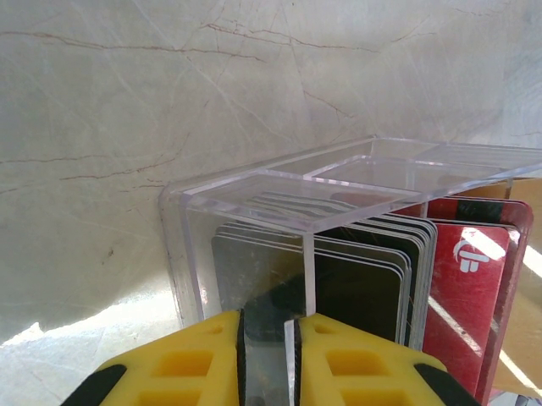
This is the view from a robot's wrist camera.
Q: Is it more than 2 in from the camera to pixel column 236, row 183?
A: yes
Q: Distance of the white logo at column 468, row 254 from the lens? Measure in inches.
A: 3.7 in
Q: Which object, pixel column 146, row 353 or pixel column 334, row 82, has more distance to the camera?
A: pixel column 334, row 82
Q: What distance separates pixel column 236, row 183 from the white logo at column 468, row 254? Measure in inches.
A: 2.8 in
Q: How far does the camera sit from pixel column 286, row 168? Measure in inches.
A: 4.6 in
